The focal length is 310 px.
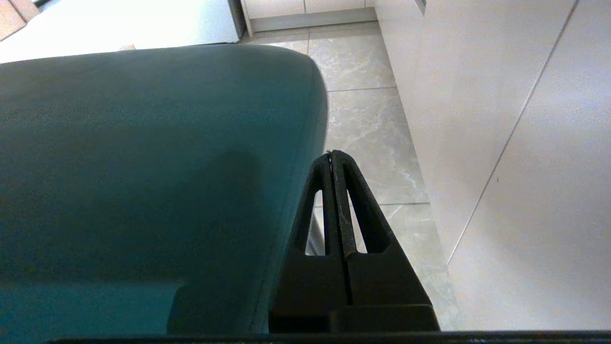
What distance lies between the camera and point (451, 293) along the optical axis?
70.2 centimetres

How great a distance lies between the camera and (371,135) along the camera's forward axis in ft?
3.628

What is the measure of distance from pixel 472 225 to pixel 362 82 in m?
0.905

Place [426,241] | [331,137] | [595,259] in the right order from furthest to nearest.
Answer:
[331,137], [426,241], [595,259]

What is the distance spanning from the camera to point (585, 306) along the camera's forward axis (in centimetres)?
29.1

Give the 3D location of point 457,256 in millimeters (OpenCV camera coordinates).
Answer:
(331, 184, 672)

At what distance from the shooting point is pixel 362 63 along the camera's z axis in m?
1.425

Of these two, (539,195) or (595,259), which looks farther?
(539,195)

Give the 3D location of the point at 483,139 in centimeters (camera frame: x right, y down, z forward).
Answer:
(30.6, -5.8, 52.7)

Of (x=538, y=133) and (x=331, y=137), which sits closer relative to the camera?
(x=538, y=133)

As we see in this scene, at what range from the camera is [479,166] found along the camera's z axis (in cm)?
54.7

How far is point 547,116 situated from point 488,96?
0.170 m

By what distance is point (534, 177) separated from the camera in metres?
0.374

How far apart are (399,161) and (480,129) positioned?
1.534ft

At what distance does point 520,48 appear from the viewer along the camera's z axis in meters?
0.403

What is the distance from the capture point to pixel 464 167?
615 millimetres

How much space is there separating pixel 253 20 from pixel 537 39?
157.1 cm

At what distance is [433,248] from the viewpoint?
0.784 meters

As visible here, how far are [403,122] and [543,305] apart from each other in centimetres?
85.0

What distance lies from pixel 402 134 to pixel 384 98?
0.227m

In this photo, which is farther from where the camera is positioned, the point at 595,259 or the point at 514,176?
the point at 514,176

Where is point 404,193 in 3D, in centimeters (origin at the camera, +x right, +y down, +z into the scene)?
(29.0, 5.9, 91.1)

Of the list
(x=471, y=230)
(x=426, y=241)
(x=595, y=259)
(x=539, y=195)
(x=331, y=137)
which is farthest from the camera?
(x=331, y=137)
